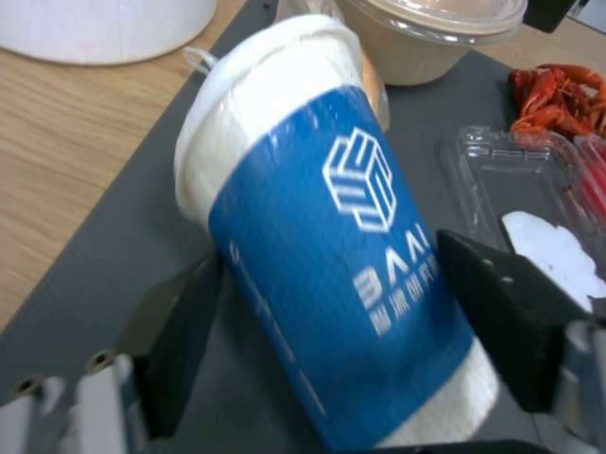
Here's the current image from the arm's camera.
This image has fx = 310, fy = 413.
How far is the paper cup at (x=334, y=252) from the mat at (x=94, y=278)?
Looks like 112 mm.
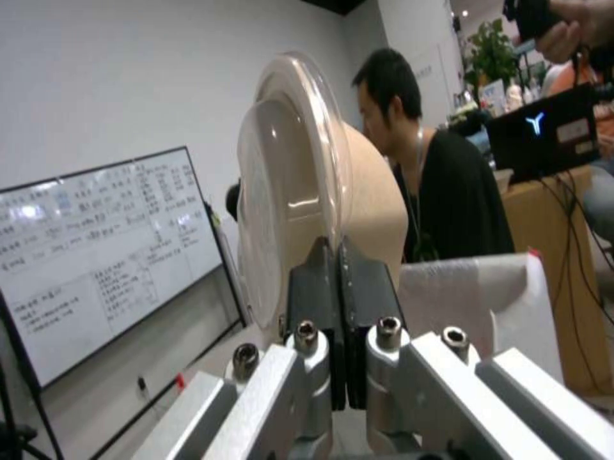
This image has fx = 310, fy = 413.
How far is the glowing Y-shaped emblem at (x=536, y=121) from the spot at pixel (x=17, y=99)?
Looks like 2977 mm.
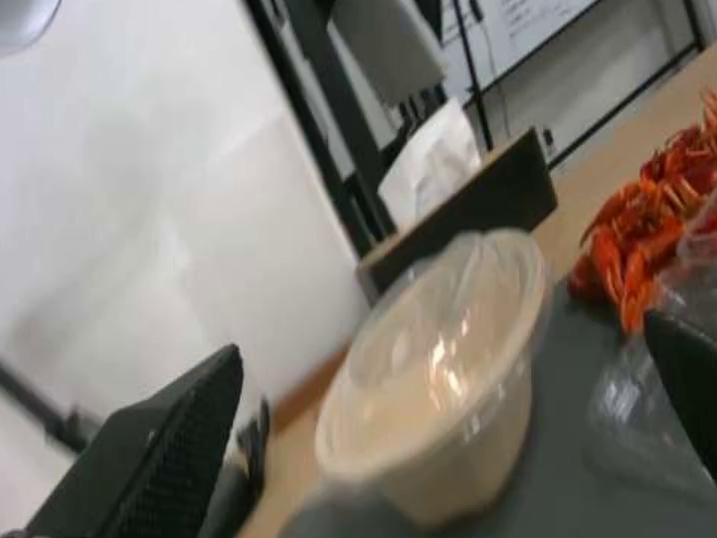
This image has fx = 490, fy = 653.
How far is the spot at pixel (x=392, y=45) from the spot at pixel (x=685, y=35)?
Looks like 2541 mm.
